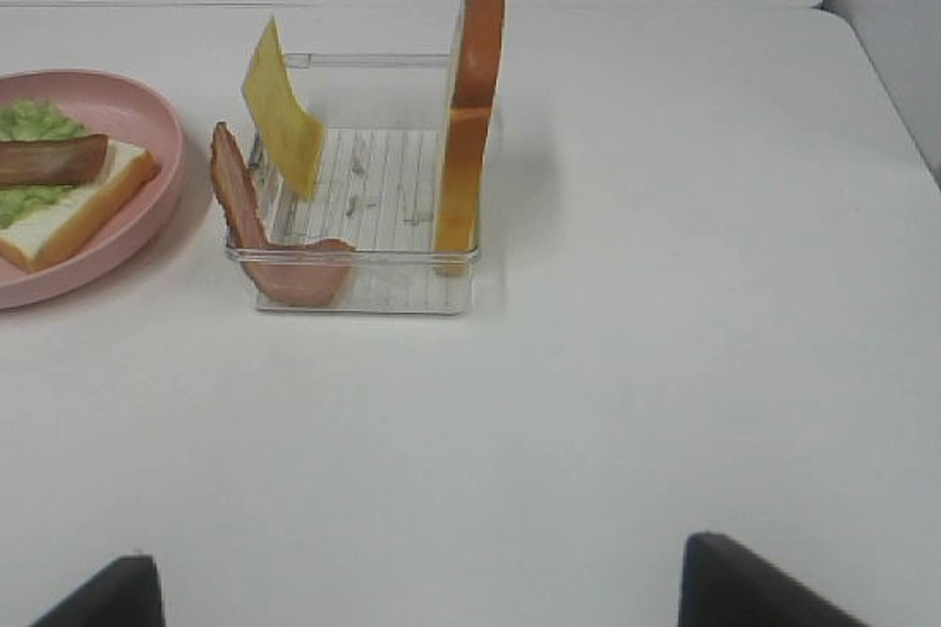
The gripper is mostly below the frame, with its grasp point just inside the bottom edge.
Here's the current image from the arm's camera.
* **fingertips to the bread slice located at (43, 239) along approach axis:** 378 millimeters
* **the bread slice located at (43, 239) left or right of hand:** left
